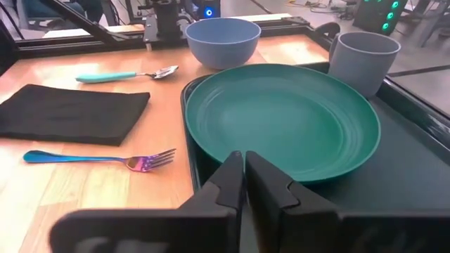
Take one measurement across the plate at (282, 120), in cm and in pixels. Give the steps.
True size ≈ 24.0 cm
Opposite edges: (190, 97), (378, 143)
Size in the image = √((378 − 190)² + (143 − 97)²) = 194 px
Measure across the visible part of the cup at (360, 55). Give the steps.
True size ≈ 9.4 cm
Opposite edges: (346, 83), (373, 32)
Size in the image = √((373 − 346)² + (83 − 32)²) = 58 px
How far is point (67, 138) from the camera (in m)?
0.313
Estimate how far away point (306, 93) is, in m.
0.376
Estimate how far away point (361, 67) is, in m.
0.336
